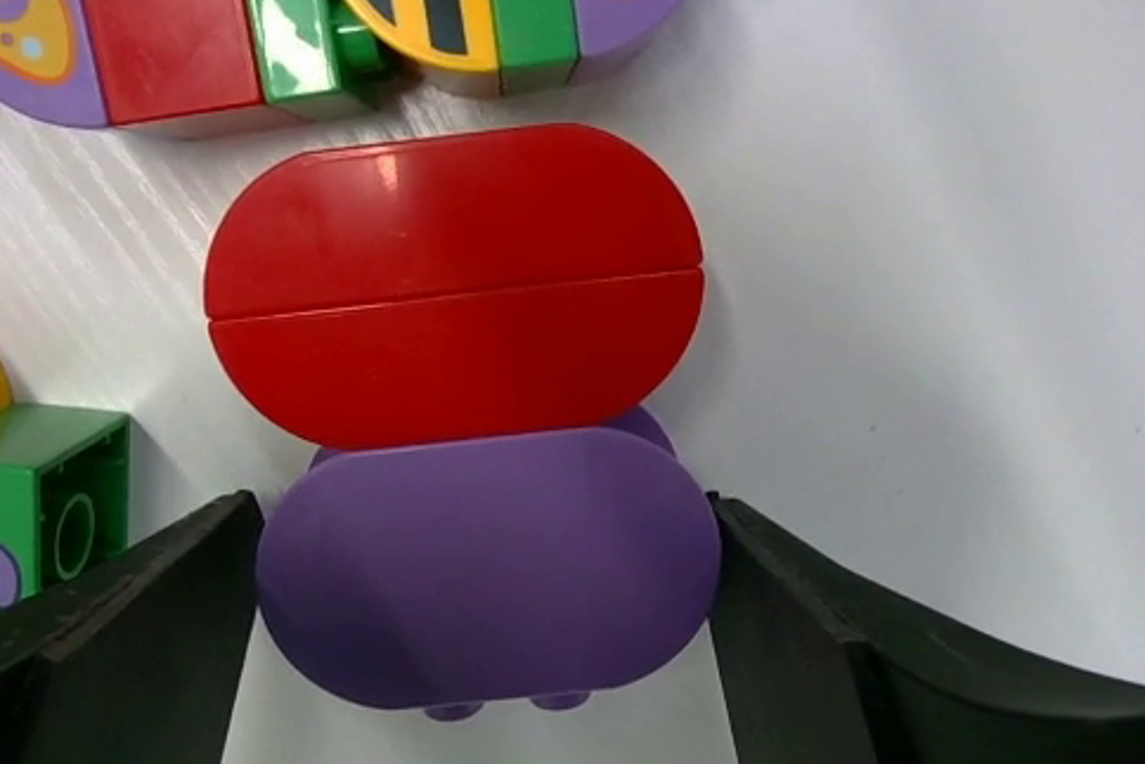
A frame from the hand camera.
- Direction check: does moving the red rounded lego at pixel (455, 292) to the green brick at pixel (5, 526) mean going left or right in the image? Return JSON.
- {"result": "left"}
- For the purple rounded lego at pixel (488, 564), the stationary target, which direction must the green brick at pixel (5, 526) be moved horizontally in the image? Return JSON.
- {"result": "right"}
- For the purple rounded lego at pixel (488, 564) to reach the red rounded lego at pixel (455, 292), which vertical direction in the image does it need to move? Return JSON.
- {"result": "up"}
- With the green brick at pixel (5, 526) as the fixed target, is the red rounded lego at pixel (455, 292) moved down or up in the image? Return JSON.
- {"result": "down"}
